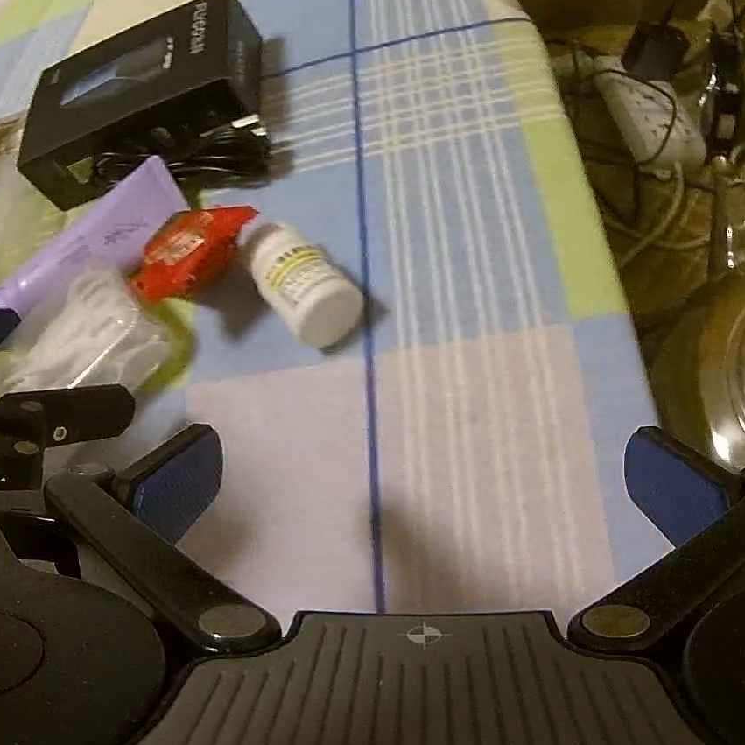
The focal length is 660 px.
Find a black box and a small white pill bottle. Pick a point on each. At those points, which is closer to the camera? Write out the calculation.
Black box: pixel (179, 74), depth ≈ 28.3 cm
Small white pill bottle: pixel (319, 304), depth ≈ 21.8 cm
Depths: 21.8 < 28.3
Closer: small white pill bottle
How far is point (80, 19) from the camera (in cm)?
43.3
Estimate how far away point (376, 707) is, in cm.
4.6
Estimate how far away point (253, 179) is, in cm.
29.4
